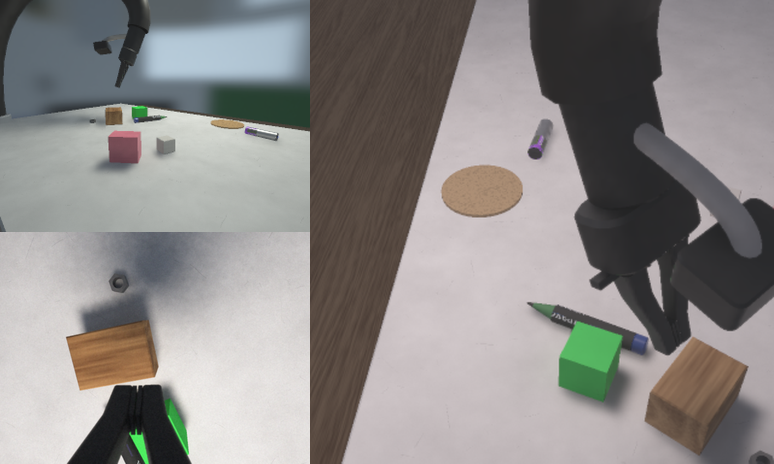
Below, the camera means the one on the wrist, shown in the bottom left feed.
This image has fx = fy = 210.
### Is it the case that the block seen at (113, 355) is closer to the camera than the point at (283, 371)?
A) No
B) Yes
B

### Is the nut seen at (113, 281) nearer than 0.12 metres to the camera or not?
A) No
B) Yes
A

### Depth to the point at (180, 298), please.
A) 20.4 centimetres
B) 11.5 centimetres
A

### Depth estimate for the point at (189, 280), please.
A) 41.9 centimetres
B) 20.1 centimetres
B

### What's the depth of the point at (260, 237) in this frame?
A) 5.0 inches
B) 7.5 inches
B

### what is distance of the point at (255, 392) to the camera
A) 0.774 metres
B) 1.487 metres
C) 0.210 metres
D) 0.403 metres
C

